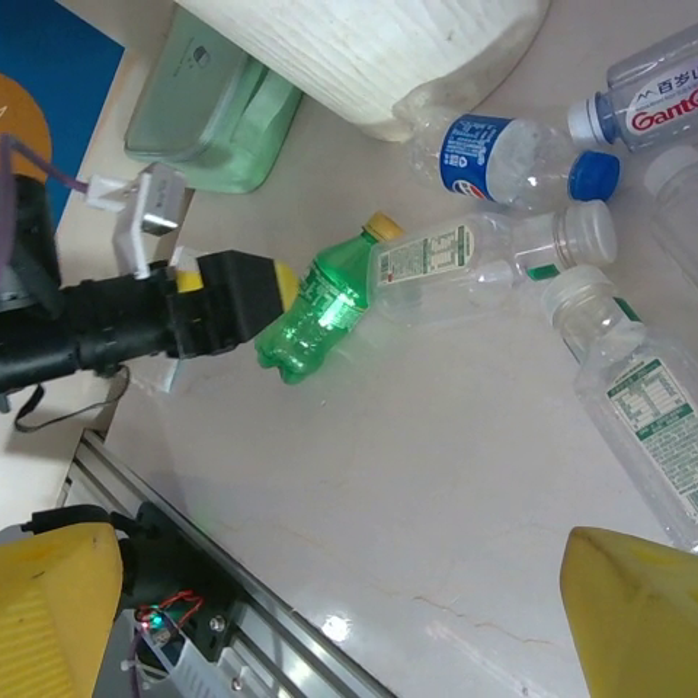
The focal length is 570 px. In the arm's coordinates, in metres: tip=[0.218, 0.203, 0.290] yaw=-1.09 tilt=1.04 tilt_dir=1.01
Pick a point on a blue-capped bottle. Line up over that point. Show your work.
Blue-capped bottle: pixel (518, 163)
Spot straight below the gripper: (697, 568)
Gap right in the image ≈ -0.045 m
Gap up in the image ≈ 0.248 m
Image right, in the arm's axes = (cos(yaw), sin(yaw)) = (cos(-1.09), sin(-1.09)) = (0.462, -0.887)
Image up, in the arm's axes = (-sin(yaw), cos(yaw)) = (0.887, 0.462)
Move = gap right × image right + gap up × image up = -0.045 × (0.462, -0.887) + 0.248 × (0.887, 0.462) = (0.199, 0.154) m
Goal = tip + move = (0.218, 0.203) + (0.199, 0.154) = (0.417, 0.357) m
Length of the move = √(0.199² + 0.154²) = 0.252 m
Lined up to begin with (within 0.02 m)? 0.252 ≥ 0.02, so no
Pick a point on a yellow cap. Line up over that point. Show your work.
Yellow cap: pixel (380, 224)
Spot straight below the gripper: (697, 568)
Gap right in the image ≈ -0.163 m
Gap up in the image ≈ 0.254 m
Image right, in the arm's axes = (cos(yaw), sin(yaw)) = (cos(-1.09), sin(-1.09)) = (0.462, -0.887)
Image up, in the arm's axes = (-sin(yaw), cos(yaw)) = (0.887, 0.462)
Move = gap right × image right + gap up × image up = -0.163 × (0.462, -0.887) + 0.254 × (0.887, 0.462) = (0.150, 0.262) m
Goal = tip + move = (0.218, 0.203) + (0.150, 0.262) = (0.368, 0.465) m
Length of the move = √(0.150² + 0.262²) = 0.302 m
Lined up to begin with (within 0.02 m)? 0.302 ≥ 0.02, so no
